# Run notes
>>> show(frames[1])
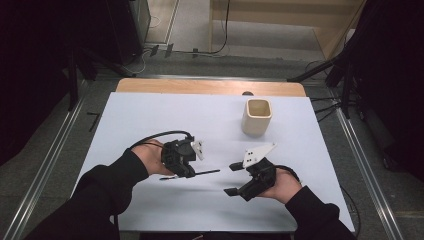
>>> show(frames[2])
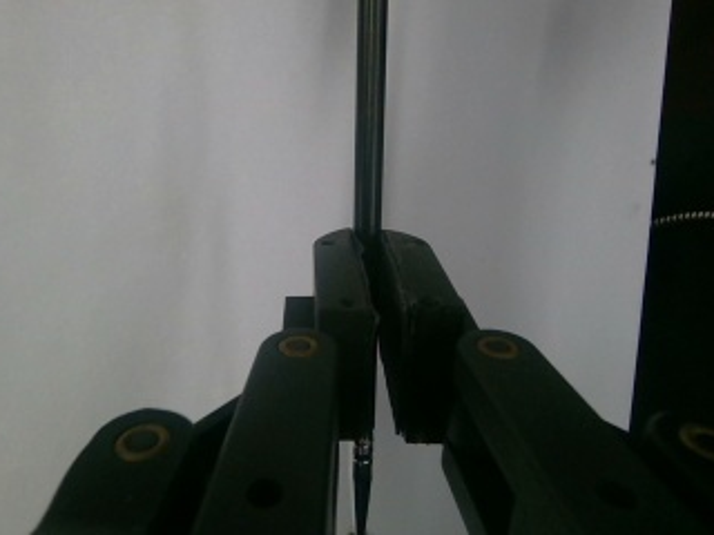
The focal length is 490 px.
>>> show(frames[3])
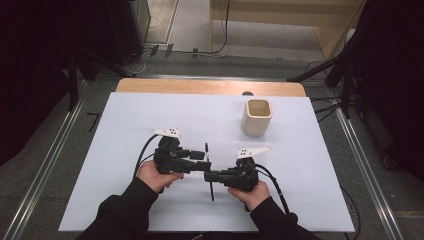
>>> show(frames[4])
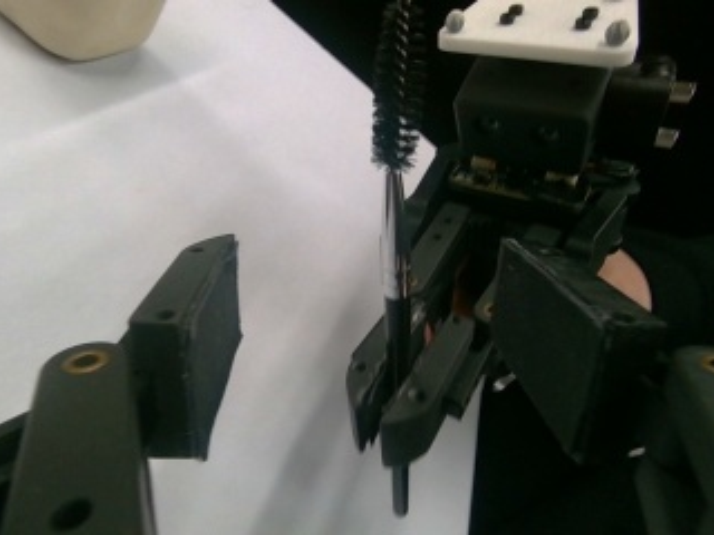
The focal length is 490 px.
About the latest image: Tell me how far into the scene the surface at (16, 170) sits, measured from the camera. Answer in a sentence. The camera is 197 mm from the surface at (16, 170).
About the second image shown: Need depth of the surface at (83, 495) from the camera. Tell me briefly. 49 mm, roughly.
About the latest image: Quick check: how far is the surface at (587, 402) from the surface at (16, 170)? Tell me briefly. About 227 mm apart.
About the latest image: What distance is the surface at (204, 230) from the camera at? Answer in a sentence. It's about 247 mm away.
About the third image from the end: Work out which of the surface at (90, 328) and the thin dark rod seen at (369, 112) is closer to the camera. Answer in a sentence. It's the thin dark rod seen at (369, 112).
